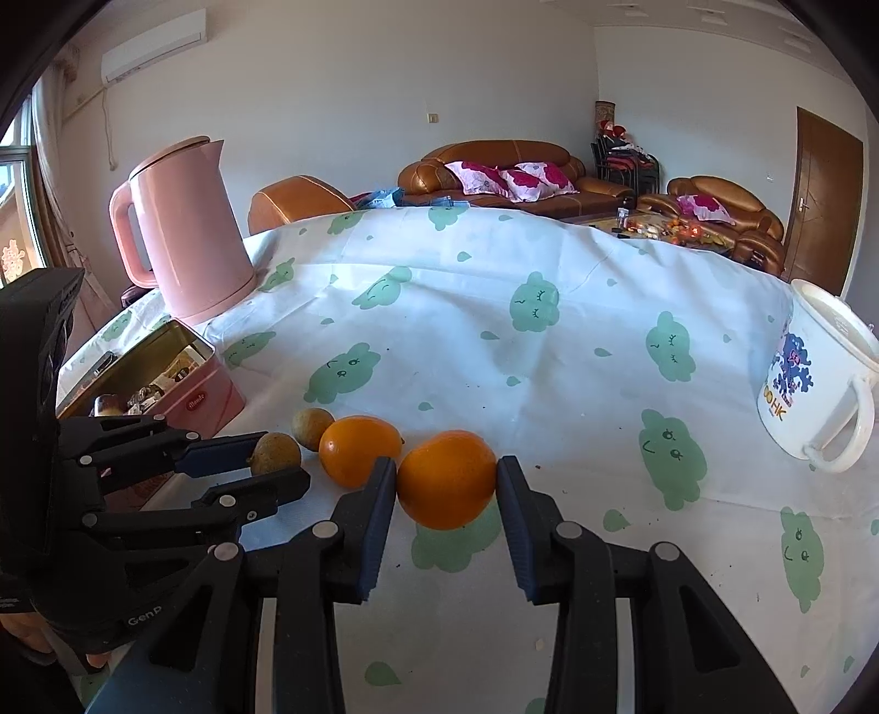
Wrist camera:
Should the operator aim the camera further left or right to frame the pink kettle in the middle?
left
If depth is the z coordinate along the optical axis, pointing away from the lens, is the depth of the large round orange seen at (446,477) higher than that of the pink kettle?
no
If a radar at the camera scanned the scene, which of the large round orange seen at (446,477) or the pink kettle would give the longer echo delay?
the pink kettle
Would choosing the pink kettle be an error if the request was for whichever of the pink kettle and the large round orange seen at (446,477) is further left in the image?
no
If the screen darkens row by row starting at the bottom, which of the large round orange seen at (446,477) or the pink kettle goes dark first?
the large round orange
